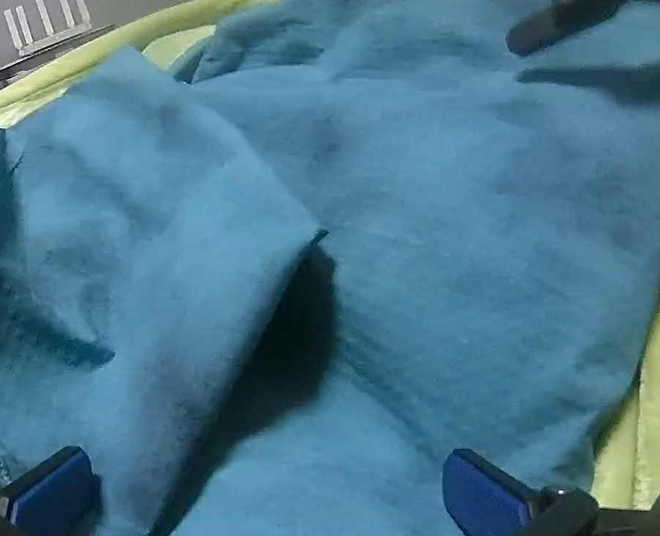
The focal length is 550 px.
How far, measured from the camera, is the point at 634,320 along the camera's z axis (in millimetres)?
154

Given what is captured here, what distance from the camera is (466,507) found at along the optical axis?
118 millimetres

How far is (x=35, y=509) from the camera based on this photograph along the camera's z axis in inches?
3.61

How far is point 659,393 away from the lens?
0.147m

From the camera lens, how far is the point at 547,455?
13.7cm

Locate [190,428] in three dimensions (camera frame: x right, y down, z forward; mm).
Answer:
(-39, 45, 145)

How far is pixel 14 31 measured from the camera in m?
1.445

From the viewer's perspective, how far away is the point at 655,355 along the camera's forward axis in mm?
158

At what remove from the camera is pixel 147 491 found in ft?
0.445

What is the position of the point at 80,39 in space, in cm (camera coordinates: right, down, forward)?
(-80.1, -78.9, 156.9)

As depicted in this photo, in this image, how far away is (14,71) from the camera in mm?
1467
